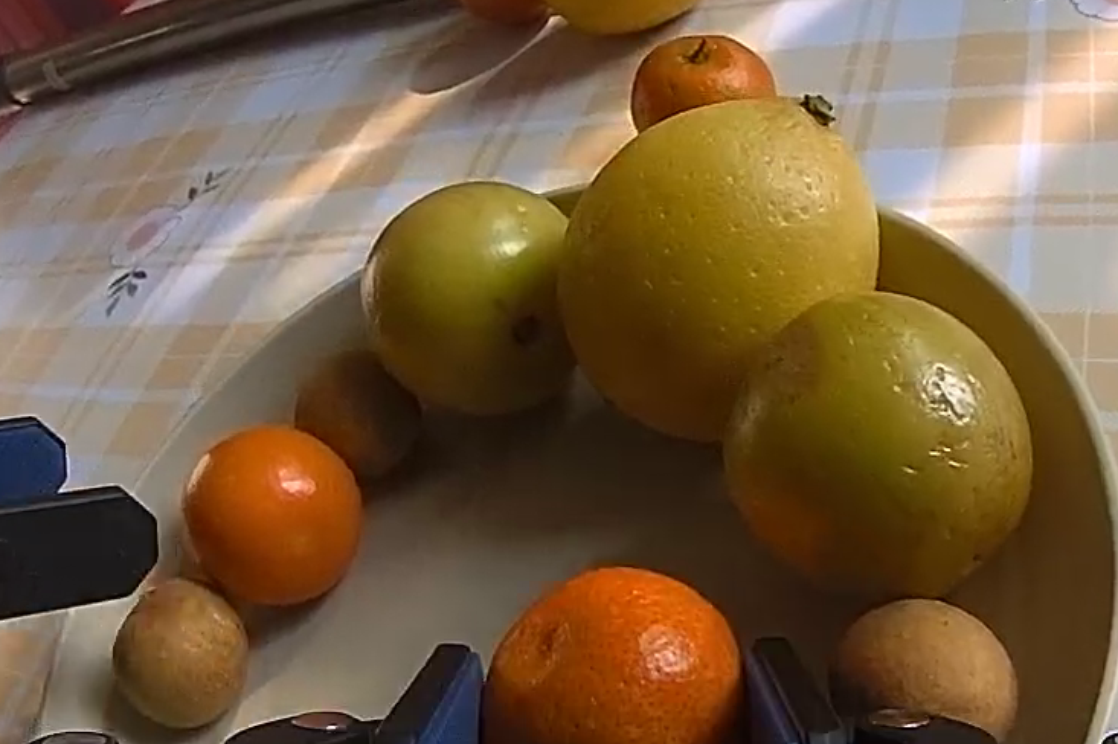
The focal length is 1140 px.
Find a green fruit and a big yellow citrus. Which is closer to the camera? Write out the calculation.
Green fruit: pixel (470, 295), depth ≈ 21.1 cm
Big yellow citrus: pixel (719, 269), depth ≈ 18.2 cm
Depths: 18.2 < 21.1
Closer: big yellow citrus
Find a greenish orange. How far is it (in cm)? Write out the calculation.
Pixel: (879, 459)
Endpoints: (763, 350), (998, 548)
Span in pixels = √((998 - 763)² + (548 - 350)²) = 307 px
Actual span ≈ 4.6 cm
Depth = focal length × actual span / span in pixels = 1140 × 4.6 / 307 = 17.1 cm
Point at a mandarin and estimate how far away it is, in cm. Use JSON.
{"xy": [615, 688], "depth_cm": 12.8}
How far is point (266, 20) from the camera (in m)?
0.434
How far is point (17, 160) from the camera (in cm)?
47.7
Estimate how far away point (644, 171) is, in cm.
19.2
